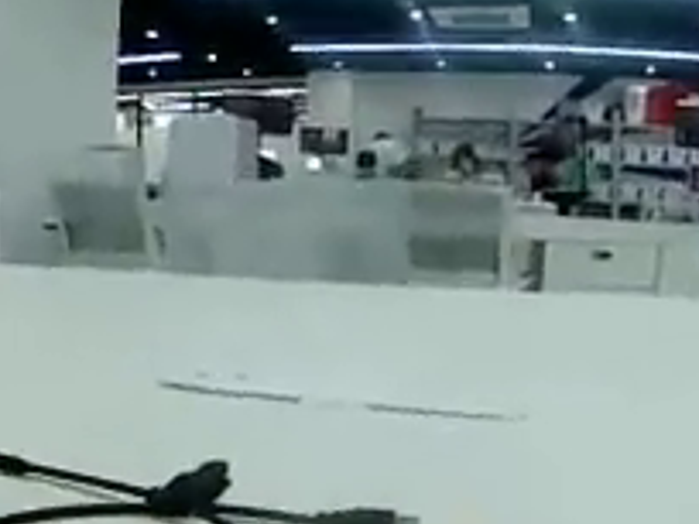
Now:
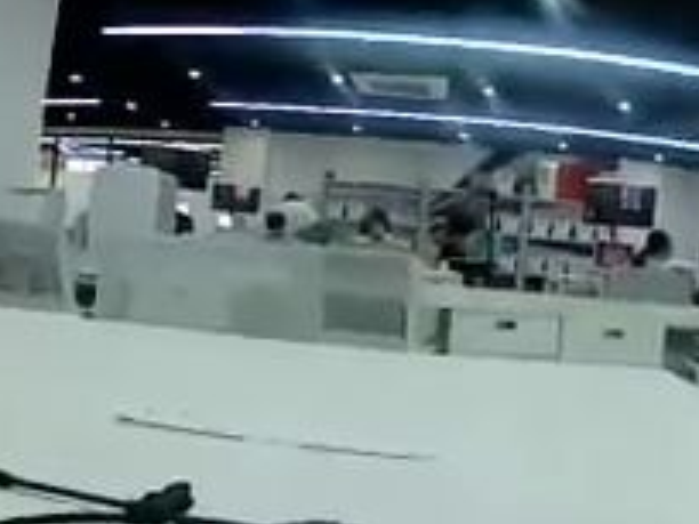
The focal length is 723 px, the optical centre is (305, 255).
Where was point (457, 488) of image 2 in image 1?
[538, 453]
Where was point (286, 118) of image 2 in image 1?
[368, 58]
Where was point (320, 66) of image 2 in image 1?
[397, 4]
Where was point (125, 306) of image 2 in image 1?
[207, 257]
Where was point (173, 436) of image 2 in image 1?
[223, 402]
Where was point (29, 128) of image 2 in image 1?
[104, 87]
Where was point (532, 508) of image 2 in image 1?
[623, 478]
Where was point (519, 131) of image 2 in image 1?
[603, 58]
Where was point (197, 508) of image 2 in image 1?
[229, 493]
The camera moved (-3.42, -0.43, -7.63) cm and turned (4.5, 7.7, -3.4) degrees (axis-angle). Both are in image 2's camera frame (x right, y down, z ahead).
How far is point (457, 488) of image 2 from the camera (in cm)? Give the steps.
In image 1: (538, 453)
Lens distortion: too large to triangulate
Estimated depth ~ 56.1 cm
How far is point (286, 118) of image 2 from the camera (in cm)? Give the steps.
In image 1: (368, 58)
Lens distortion: small
Corrected for the turn = (368, 58) rotated by (-4.5, -7.7, 3.4) degrees = (280, 120)
Disparity in x = 280 - 286 = -6 px, too small to triangulate
Estimated depth ~ 591.9 cm
